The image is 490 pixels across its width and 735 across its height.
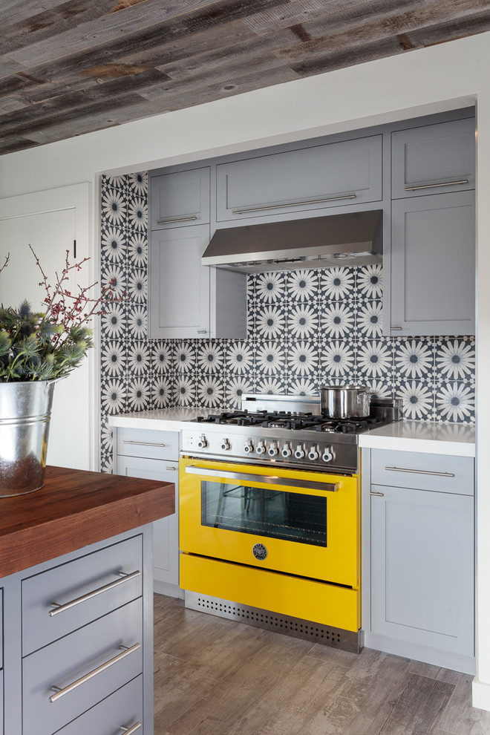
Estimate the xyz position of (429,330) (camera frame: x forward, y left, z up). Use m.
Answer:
(2.70, -0.87, 0.18)

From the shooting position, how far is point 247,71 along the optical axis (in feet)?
8.03

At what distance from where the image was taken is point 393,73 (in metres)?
2.33

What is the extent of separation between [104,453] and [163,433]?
0.40 m

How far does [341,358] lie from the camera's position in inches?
128

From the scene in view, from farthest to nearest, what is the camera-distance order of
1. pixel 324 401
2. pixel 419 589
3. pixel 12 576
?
1. pixel 324 401
2. pixel 419 589
3. pixel 12 576

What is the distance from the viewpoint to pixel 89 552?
1.30m

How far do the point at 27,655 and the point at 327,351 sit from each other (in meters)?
2.43

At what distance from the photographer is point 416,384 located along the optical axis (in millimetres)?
3027

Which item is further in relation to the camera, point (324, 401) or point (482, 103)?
point (324, 401)

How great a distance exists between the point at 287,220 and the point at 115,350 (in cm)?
124

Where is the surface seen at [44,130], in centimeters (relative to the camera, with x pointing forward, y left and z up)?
(319, 112, 132)

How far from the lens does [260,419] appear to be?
305 cm

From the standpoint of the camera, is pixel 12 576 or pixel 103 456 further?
pixel 103 456

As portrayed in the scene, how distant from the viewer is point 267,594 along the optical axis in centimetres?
278

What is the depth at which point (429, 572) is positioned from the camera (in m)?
2.42

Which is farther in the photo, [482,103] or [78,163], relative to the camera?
[78,163]

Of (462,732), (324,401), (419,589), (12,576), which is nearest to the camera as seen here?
(12,576)

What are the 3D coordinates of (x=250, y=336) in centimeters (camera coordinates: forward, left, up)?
(357, -3, 19)

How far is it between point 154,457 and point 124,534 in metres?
1.80

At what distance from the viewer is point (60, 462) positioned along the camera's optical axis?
3354 millimetres

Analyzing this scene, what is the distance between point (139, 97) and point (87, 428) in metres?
1.74

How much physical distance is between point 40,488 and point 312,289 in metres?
2.26
